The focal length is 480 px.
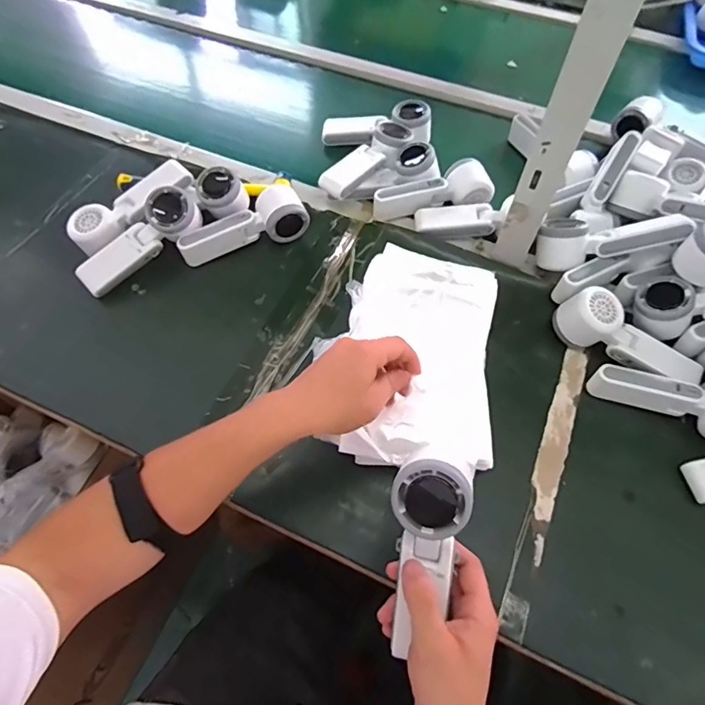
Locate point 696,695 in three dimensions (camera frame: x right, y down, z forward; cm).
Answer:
(29.1, 29.0, 40.8)

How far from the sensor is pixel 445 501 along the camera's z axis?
1.140 feet

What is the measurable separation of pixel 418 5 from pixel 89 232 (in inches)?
65.52

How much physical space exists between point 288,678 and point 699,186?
0.809 m

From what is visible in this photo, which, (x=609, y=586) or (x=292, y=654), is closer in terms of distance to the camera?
(x=609, y=586)

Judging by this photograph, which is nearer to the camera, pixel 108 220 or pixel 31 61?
pixel 108 220

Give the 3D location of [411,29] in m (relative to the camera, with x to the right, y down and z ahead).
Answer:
(0.224, -1.219, 1.823)

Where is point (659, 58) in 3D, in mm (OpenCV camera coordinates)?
(622, -597, 980)

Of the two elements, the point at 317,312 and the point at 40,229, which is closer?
the point at 317,312

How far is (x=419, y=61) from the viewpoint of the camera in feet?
6.394

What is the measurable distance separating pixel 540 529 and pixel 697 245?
35.5cm

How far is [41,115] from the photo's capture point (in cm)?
79.4

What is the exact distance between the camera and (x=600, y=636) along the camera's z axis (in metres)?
0.429

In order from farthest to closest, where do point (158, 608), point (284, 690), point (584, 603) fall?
point (158, 608)
point (284, 690)
point (584, 603)

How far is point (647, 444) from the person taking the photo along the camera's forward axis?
1.671ft

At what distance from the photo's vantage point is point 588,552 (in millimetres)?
467

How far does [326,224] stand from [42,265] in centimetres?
37.7

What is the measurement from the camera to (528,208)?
0.550 m

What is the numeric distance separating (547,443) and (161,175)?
58.0 centimetres

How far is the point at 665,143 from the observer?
704 mm

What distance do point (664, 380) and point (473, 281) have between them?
0.224m

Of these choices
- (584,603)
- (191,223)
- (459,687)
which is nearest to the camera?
(459,687)

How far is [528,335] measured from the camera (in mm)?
586
